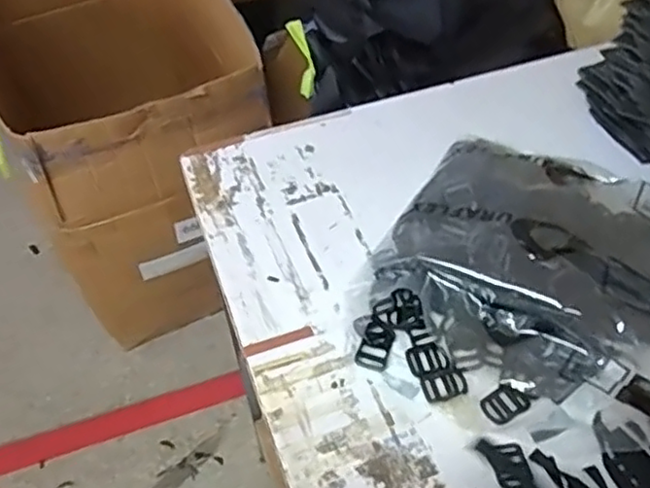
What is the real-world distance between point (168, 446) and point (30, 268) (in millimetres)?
569

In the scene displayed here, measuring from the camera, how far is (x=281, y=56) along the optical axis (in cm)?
115.3

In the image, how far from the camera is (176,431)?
50.81 inches

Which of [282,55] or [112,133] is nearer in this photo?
[112,133]

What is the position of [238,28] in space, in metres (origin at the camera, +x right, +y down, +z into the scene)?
(-0.222, -0.552, 1.721)

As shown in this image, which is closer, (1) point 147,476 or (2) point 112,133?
(2) point 112,133

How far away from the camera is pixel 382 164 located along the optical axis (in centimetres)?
71.8

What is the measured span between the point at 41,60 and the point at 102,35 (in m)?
0.156

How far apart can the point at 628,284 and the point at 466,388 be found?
0.154m

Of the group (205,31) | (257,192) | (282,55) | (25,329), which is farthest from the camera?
(205,31)

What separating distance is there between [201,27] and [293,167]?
1118 mm

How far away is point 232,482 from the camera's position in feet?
4.050

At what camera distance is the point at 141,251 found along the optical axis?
121.0 cm

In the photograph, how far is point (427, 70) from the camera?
100.9 cm

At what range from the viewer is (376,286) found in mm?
584

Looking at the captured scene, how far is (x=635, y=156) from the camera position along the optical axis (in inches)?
27.57

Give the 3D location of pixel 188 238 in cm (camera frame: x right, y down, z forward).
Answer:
(-25.0, -1.0, 122.3)

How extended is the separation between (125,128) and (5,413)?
2.275 feet

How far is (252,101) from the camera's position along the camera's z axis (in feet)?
3.627

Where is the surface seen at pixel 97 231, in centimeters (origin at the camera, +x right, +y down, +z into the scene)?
(-38.9, -2.1, 114.7)

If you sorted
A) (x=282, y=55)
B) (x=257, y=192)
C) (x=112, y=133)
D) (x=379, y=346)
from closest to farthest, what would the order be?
(x=379, y=346) < (x=257, y=192) < (x=112, y=133) < (x=282, y=55)

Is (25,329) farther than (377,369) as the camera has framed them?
Yes

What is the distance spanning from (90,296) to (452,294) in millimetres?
870
